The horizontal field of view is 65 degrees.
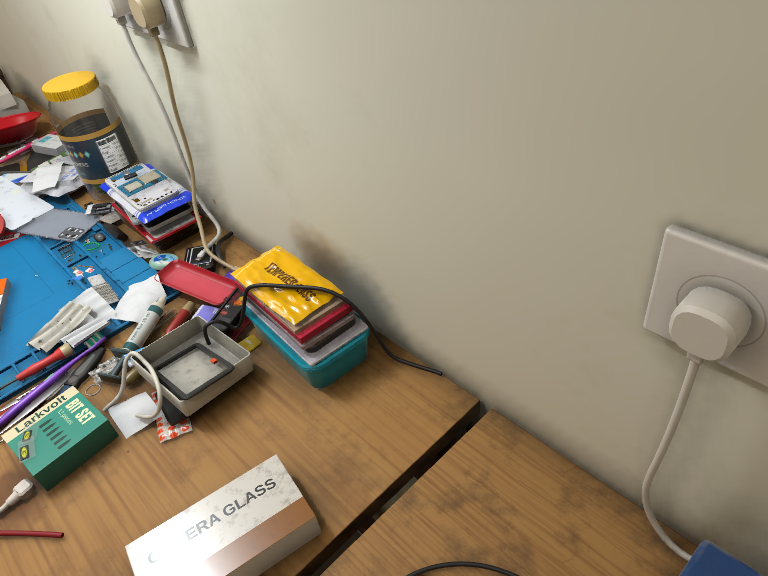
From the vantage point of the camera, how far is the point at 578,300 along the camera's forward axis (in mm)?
449

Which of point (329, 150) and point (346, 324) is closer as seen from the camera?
point (329, 150)

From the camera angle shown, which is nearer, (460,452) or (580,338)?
(580,338)

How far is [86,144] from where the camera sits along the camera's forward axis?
96.8 centimetres

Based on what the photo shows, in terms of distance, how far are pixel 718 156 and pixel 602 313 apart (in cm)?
15.2

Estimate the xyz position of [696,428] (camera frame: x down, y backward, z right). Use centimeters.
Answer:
(10.1, -43.0, 22.4)

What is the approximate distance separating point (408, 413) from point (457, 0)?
0.40 metres

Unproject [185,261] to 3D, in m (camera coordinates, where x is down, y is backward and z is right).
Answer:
(-0.038, -0.864, -0.286)

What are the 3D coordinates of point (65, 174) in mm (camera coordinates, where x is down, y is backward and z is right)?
(-205, -1083, -575)

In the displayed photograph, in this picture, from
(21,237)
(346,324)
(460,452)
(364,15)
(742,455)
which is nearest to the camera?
(742,455)

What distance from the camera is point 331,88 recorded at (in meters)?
0.54

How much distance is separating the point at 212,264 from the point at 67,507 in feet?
1.20

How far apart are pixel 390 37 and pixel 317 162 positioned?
199mm

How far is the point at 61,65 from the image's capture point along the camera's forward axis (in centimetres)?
112.6

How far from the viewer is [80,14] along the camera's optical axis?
90.4cm

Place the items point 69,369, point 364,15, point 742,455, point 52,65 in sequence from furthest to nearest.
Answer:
point 52,65
point 69,369
point 364,15
point 742,455

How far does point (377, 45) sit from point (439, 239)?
0.17m

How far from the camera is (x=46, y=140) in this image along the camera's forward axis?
1.21 meters

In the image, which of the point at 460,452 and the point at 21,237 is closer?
the point at 460,452

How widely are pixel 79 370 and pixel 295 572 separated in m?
0.39

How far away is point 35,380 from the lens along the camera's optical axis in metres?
0.73

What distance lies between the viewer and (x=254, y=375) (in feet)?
2.29

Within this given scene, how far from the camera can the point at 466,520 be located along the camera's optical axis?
53.7 cm
